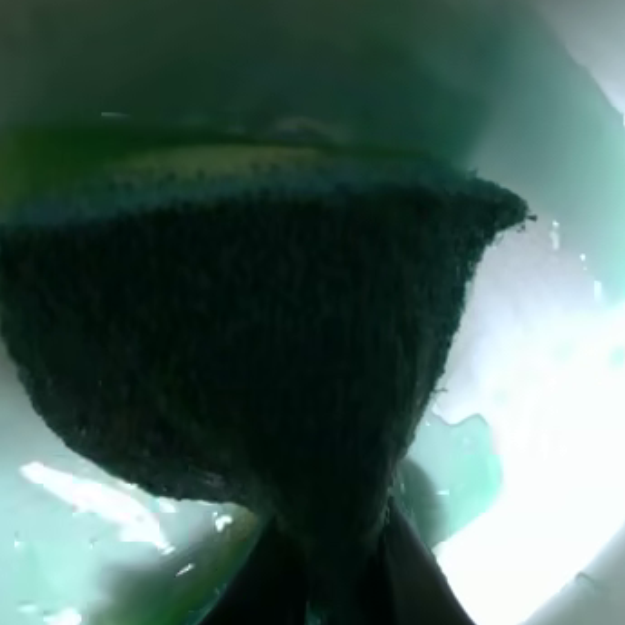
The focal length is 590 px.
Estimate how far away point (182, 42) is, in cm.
7.3
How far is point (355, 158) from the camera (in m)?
0.084
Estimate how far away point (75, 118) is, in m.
0.074
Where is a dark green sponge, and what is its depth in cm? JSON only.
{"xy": [243, 336], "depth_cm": 7.9}
